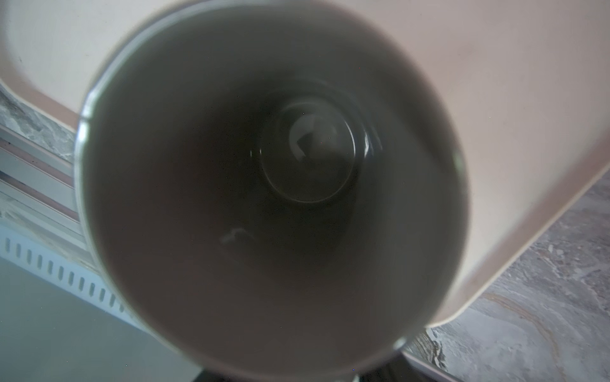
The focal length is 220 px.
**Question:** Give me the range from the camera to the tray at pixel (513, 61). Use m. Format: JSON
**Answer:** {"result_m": 0.125}

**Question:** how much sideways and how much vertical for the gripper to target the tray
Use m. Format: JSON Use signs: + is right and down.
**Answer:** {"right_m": 0.122, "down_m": -0.092}

